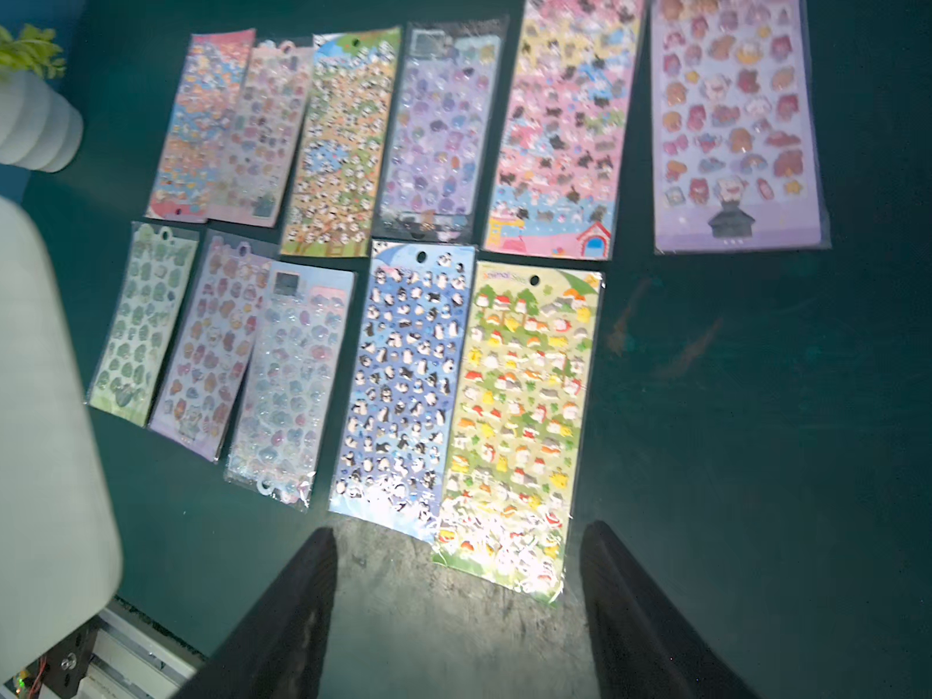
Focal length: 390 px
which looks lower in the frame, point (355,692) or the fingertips Point (355,692)
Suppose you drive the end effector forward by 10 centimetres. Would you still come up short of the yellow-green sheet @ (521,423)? Yes
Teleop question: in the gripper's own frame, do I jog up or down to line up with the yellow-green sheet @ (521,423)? Down
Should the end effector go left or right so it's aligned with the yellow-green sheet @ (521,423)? Right
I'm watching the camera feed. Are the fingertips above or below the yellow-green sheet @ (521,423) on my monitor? Below
